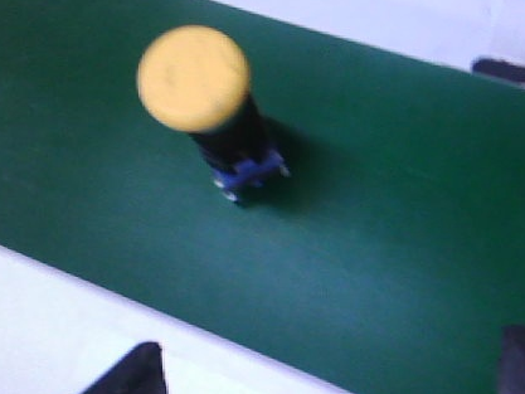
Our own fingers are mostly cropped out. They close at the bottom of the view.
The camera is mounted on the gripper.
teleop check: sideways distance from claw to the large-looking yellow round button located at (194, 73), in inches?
1.8 in left
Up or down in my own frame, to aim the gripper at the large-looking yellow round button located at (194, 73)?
up
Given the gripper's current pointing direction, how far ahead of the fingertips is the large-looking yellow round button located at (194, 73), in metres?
0.101 m
